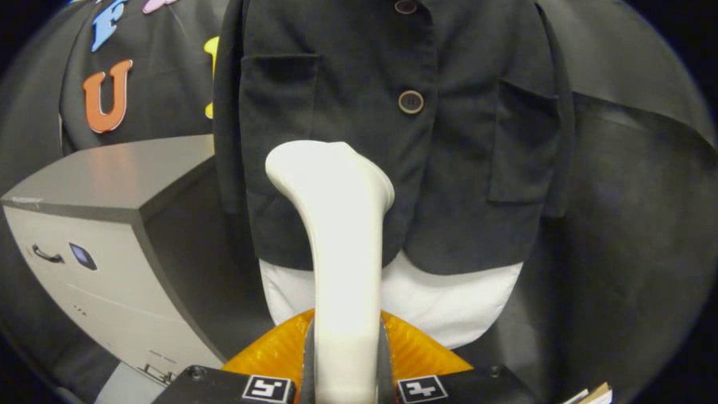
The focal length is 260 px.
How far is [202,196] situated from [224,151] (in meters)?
0.063

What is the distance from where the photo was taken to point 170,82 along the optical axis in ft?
1.770

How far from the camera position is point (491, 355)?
75.0 centimetres

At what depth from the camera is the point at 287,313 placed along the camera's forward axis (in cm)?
29.2

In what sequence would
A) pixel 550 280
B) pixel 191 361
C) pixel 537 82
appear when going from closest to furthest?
1. pixel 537 82
2. pixel 191 361
3. pixel 550 280

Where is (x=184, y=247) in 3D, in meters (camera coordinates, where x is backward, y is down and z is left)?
(-0.215, 0.053, 0.179)

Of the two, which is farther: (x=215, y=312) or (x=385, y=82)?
(x=215, y=312)

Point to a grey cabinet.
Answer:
[106, 238]

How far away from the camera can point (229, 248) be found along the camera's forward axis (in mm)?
322

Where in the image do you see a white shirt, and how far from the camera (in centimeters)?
(440, 301), 29.0 centimeters

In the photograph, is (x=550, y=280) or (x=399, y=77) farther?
(x=550, y=280)

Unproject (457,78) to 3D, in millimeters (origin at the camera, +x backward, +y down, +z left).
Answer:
(-210, -139, -97)

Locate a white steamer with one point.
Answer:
(337, 238)

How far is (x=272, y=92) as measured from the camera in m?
0.203

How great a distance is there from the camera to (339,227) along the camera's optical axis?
0.133m

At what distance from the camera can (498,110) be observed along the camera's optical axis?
0.221 m

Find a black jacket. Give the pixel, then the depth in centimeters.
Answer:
(392,95), 21.2 centimeters

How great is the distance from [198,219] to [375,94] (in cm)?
23.6

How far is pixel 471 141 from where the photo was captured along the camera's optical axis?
0.760 ft

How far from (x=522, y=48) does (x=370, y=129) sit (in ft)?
0.743

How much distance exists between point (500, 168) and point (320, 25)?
0.811 ft
